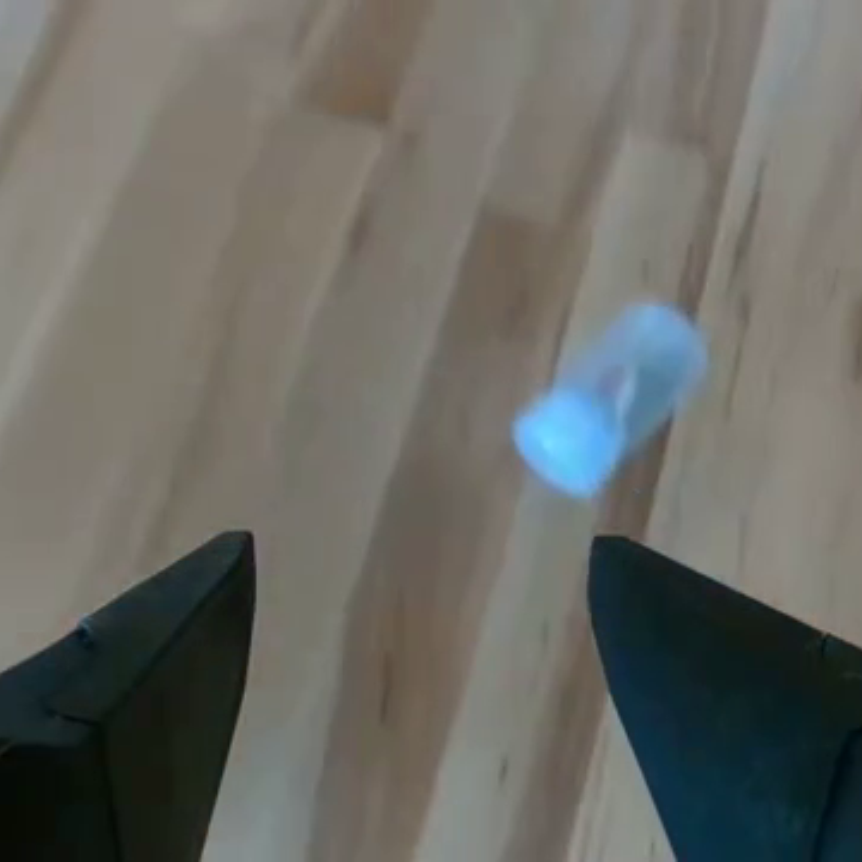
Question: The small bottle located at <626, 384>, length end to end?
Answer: Around 7.0 centimeters.

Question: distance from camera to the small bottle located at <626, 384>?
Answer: Around 24.6 centimeters.

